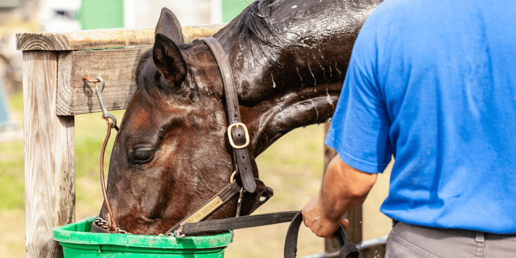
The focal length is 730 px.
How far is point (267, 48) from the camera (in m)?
1.83
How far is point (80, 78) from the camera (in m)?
1.91
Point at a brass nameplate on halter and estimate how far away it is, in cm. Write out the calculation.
Pixel: (203, 211)
Endpoints: (181, 224), (221, 199)
Span in pixels = √((221 - 181)² + (224 - 199)²) = 47 px
Physical span ≈ 11.8 cm
Distance = focal length × physical span / span in pixels = 730 × 11.8 / 47 = 183.3 cm
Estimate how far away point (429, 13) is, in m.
1.38
